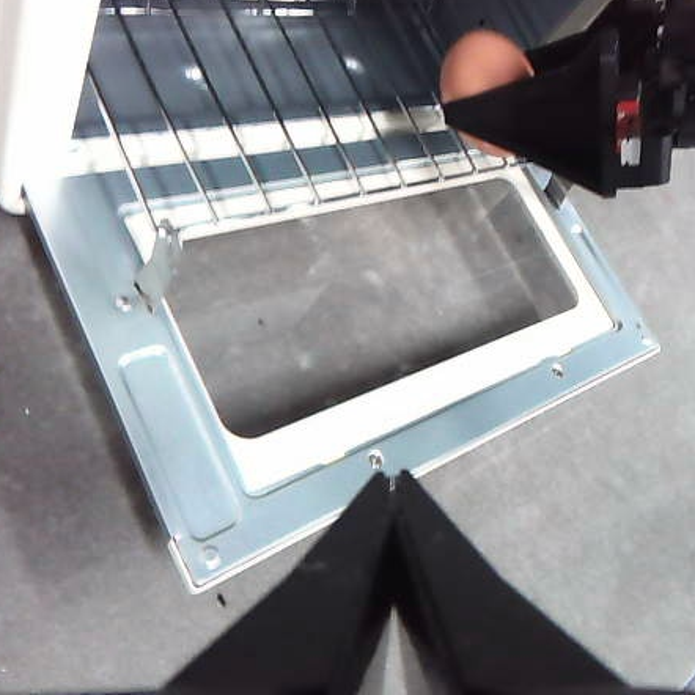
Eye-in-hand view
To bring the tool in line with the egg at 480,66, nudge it right.
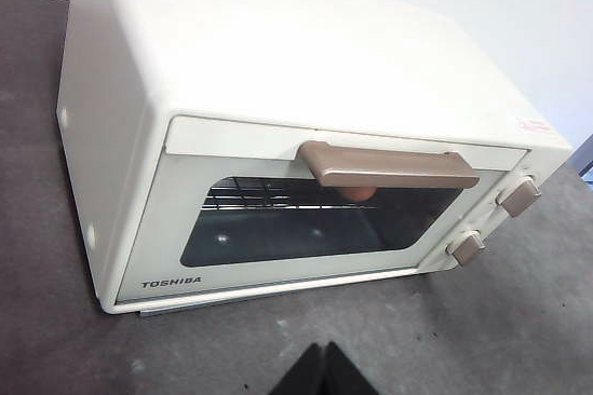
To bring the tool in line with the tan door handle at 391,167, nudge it right.
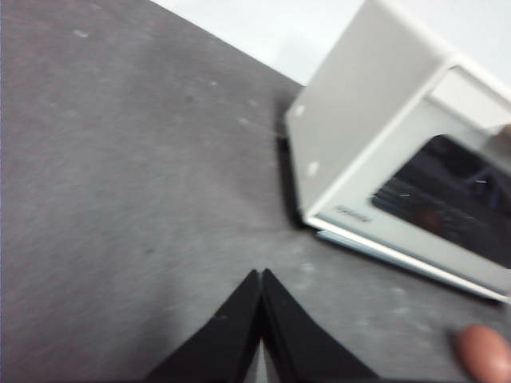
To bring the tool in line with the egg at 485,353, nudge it right.
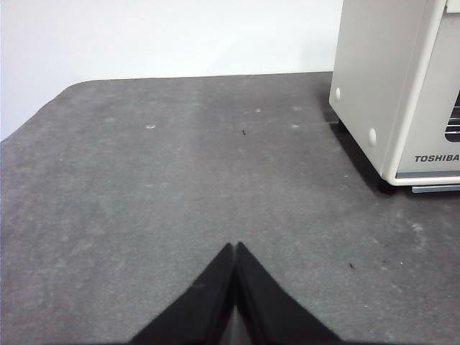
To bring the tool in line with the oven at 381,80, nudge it right.
